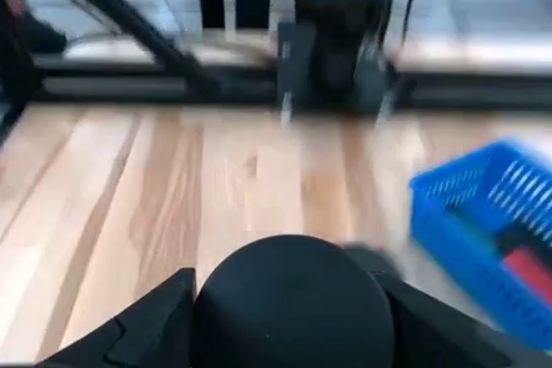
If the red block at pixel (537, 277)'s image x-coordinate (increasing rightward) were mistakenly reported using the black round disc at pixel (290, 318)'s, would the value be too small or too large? too small
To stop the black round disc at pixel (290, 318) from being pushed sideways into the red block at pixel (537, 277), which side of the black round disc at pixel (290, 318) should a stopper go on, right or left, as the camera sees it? right
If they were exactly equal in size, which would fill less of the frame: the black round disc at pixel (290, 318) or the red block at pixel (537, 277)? the red block
